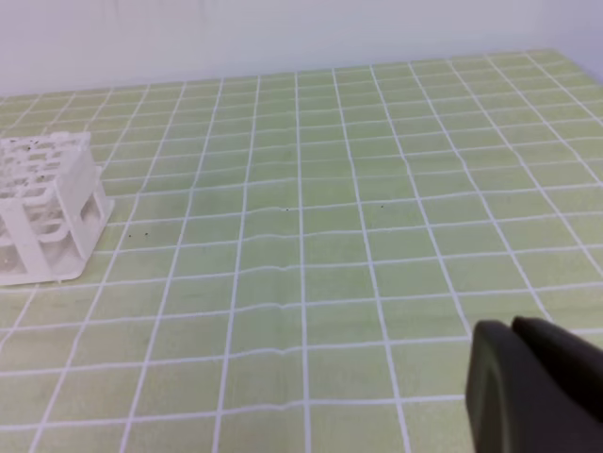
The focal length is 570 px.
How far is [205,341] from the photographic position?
34.8 centimetres

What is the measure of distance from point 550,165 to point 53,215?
39.3cm

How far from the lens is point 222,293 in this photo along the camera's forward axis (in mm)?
383

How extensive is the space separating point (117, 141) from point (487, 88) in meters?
0.41

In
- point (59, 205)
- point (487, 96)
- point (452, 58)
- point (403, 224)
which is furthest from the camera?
point (452, 58)

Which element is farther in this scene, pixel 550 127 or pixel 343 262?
pixel 550 127

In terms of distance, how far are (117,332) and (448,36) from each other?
22.61 inches

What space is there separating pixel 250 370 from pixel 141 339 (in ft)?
0.25

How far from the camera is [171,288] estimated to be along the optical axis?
39.3 cm

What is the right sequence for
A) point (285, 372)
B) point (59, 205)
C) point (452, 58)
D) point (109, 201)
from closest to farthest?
1. point (285, 372)
2. point (59, 205)
3. point (109, 201)
4. point (452, 58)

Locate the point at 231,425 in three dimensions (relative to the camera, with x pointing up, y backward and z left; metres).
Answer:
(-0.093, -0.295, 0.031)

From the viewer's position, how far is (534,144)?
51.7 cm

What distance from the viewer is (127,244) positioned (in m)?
0.44

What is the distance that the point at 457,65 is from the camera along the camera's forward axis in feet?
2.31

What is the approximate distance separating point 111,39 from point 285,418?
60.8cm

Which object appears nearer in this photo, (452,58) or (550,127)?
(550,127)

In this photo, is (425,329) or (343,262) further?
(343,262)

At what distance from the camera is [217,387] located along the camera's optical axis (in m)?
0.32

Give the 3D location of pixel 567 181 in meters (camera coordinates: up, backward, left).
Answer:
(0.049, -0.461, -0.220)

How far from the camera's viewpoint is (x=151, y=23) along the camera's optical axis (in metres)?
0.73

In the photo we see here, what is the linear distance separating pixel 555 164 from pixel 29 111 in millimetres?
595

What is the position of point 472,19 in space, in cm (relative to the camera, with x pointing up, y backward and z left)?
(27.8, -71.9, -22.5)

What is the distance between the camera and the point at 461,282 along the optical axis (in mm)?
371
